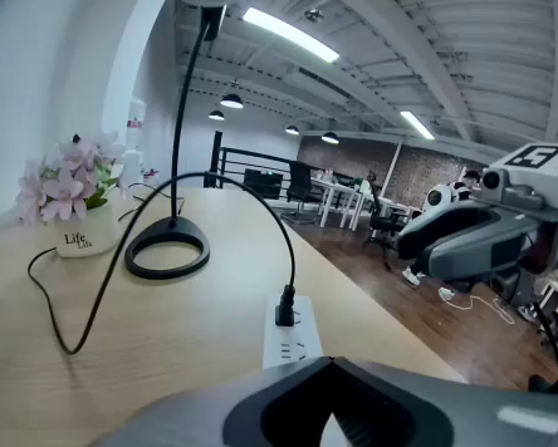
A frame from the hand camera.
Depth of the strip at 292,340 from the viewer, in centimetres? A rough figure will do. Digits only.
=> 16
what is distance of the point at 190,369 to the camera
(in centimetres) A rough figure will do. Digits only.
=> 15
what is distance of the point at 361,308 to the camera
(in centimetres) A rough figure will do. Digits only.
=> 25
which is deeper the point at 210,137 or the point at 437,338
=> point at 210,137
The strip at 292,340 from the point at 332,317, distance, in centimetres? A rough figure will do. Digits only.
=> 10
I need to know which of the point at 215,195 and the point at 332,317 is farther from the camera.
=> point at 215,195
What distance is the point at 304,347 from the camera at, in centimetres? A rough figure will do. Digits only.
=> 16
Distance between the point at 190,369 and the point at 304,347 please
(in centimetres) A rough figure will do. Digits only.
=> 12
